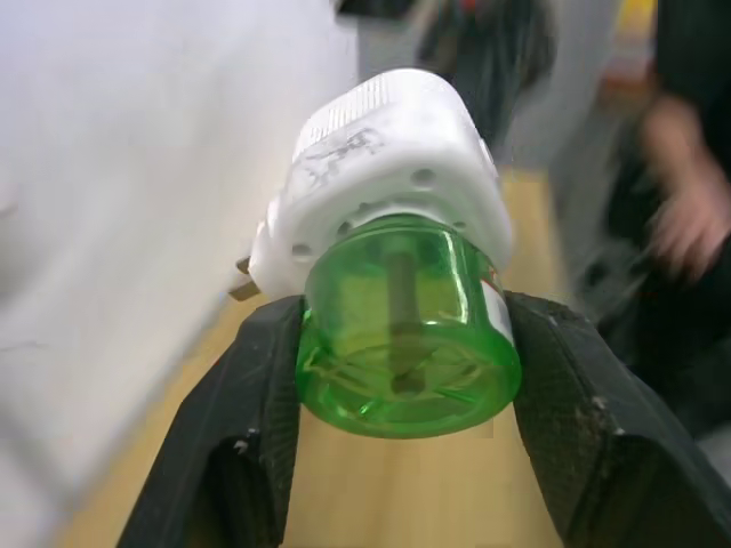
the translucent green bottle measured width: 3.9 centimeters
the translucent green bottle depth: 7.7 centimeters
